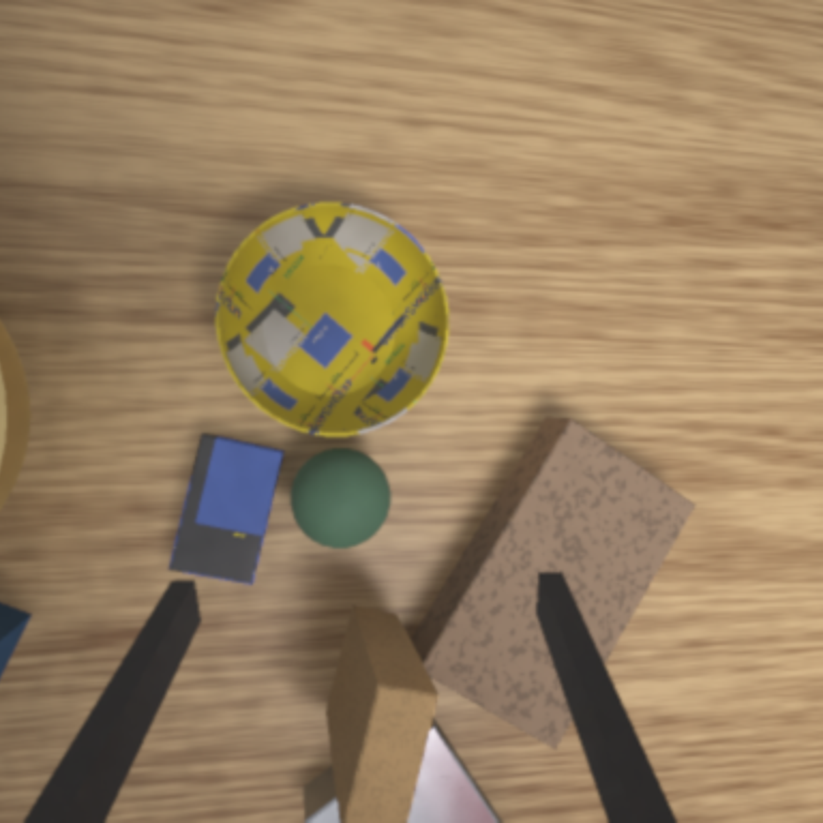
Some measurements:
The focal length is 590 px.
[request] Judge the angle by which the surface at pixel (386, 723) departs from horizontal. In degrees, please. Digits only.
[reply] 0
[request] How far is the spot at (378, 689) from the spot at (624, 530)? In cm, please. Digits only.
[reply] 12.8
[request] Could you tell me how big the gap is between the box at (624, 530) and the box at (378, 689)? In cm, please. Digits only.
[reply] 0.8
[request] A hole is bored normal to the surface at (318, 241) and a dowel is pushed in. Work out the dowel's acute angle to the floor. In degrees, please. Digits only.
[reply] 37
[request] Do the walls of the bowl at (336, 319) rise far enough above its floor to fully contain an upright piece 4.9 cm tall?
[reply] nope
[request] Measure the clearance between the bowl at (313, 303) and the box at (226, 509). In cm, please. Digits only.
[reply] 1.5
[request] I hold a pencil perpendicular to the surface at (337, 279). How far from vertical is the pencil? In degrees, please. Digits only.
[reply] 0
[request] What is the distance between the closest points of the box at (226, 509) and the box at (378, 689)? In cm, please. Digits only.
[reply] 4.4
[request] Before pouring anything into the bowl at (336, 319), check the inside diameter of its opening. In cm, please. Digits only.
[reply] 8.5
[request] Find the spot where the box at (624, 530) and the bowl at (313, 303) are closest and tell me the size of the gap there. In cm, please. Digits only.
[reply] 6.0
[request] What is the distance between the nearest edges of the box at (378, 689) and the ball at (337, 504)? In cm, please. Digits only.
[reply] 3.0
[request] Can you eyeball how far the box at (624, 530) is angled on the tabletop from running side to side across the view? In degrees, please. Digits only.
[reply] 57
